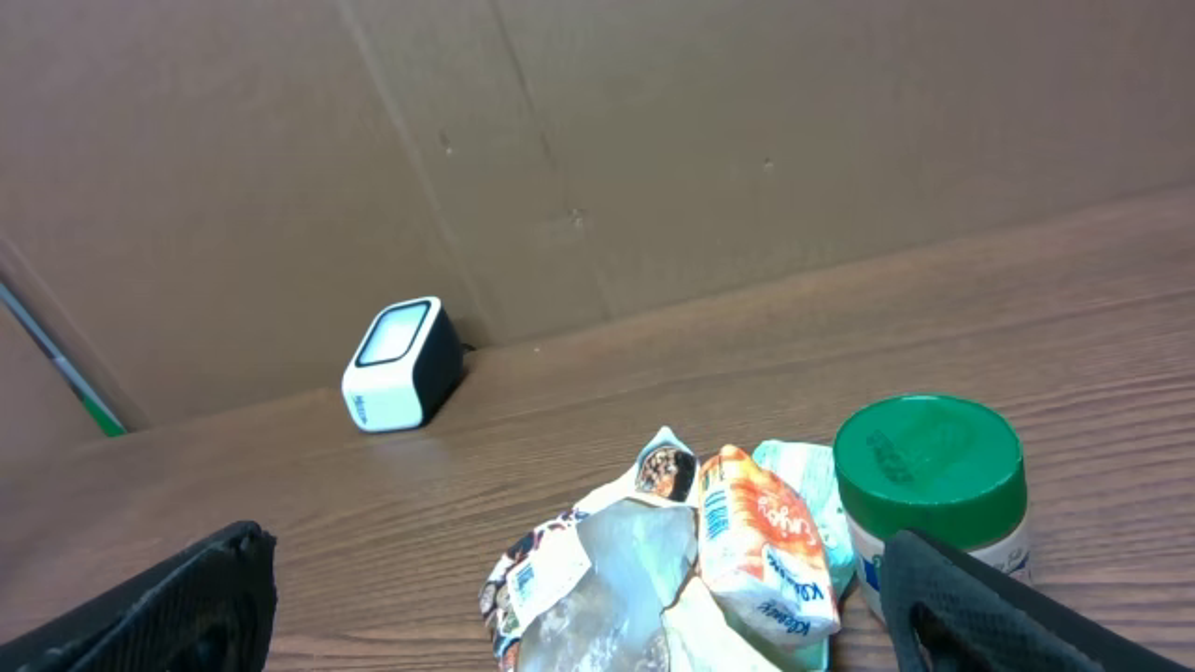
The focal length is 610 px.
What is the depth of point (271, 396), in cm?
83.6
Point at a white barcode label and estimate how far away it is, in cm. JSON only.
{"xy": [553, 568], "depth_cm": 31.7}
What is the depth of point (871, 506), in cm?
22.4
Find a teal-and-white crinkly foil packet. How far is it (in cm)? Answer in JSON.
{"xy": [798, 463], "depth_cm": 31.6}
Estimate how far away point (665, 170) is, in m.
0.58
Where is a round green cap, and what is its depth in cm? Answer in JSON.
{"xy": [927, 448], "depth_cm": 23.1}
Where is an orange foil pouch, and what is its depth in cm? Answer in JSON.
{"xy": [760, 553], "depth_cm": 24.4}
